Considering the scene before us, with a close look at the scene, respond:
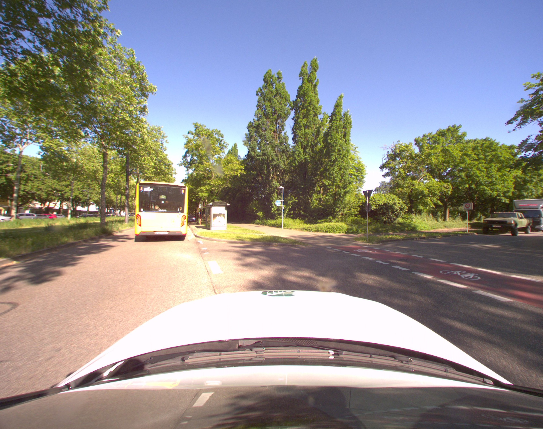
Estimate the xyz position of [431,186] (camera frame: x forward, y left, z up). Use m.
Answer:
(20.10, -15.41, 2.58)

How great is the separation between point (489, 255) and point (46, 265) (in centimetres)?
1568

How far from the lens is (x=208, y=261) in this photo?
669cm

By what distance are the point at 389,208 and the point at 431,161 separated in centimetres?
738

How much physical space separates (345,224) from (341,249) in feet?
34.1

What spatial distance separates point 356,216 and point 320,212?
183 inches

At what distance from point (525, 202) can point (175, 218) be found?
119ft

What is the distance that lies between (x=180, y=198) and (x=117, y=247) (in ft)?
11.9

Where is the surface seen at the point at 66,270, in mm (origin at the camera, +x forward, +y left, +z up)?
(5342, 5487, -1497)

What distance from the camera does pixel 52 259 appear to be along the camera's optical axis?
22.1 ft

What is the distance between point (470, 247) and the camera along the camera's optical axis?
1013cm

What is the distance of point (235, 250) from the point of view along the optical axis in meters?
8.67

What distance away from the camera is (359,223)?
2095cm

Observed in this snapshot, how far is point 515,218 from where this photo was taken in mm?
17661

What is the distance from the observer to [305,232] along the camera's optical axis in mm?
18078

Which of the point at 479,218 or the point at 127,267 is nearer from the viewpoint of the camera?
the point at 127,267

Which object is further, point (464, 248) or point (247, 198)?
point (247, 198)

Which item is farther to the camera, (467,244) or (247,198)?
(247,198)

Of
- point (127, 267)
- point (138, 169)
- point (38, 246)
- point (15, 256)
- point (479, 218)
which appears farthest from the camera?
point (479, 218)

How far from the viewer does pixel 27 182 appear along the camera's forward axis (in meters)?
40.6

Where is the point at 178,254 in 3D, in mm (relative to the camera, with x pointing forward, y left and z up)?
(7696, 3681, -1543)

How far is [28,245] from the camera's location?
747cm

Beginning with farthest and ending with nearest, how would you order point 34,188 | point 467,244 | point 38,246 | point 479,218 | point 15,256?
point 34,188 → point 479,218 → point 467,244 → point 38,246 → point 15,256
